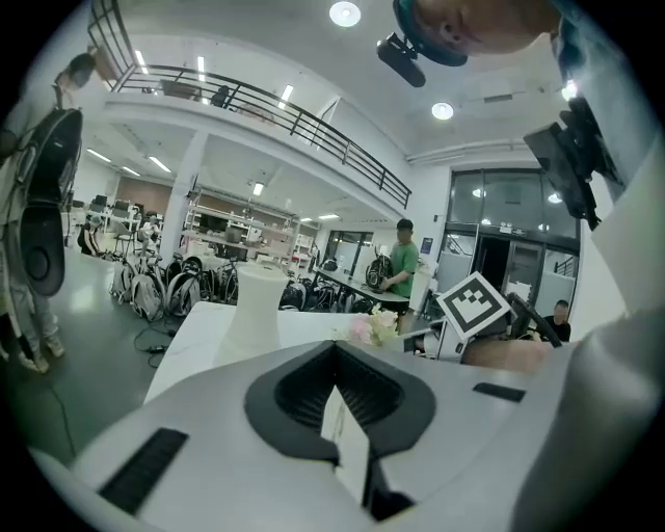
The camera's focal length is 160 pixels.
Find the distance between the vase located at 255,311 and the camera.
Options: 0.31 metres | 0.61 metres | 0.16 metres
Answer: 0.16 metres
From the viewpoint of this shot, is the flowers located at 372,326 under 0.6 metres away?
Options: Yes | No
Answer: Yes
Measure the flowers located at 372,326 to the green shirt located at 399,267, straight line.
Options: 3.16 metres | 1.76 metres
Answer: 1.76 metres
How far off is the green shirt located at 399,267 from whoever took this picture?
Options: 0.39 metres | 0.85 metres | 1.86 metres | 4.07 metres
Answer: 1.86 metres
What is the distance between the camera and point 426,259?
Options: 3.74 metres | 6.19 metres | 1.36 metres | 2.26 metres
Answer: 3.74 metres
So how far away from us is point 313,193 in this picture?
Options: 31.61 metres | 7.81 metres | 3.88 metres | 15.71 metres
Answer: 3.88 metres
